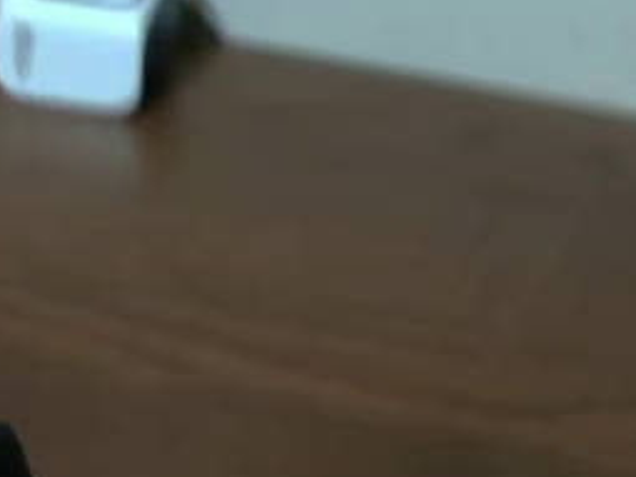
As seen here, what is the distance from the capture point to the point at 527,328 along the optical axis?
0.38 m

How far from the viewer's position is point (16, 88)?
20.06 inches

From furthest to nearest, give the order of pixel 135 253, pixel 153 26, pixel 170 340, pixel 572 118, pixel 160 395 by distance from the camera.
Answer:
1. pixel 572 118
2. pixel 153 26
3. pixel 135 253
4. pixel 170 340
5. pixel 160 395

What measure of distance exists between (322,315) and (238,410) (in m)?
0.07

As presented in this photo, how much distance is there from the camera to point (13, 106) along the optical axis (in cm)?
51.8

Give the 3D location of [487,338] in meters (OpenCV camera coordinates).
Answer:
(0.079, 0.046, 0.369)

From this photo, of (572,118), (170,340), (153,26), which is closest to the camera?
(170,340)

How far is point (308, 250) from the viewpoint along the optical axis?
1.358 feet

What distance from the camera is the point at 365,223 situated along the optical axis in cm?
43.9

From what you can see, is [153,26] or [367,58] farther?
[367,58]

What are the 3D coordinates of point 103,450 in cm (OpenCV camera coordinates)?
(-7.5, 7.5, 30.8)

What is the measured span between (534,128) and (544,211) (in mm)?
111

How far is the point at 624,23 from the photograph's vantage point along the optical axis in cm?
55.4

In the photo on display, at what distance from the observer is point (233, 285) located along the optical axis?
1.272ft

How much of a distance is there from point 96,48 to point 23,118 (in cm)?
6.2

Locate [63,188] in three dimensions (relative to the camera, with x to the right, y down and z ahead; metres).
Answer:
(-0.132, -0.027, 0.446)

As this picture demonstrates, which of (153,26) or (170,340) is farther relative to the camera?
(153,26)

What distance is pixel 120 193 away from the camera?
17.53 inches

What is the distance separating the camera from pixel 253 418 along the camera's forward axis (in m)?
0.32

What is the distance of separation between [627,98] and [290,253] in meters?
0.32

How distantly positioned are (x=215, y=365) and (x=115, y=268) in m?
0.08

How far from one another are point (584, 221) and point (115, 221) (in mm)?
258

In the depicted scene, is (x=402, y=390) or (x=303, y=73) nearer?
(x=402, y=390)
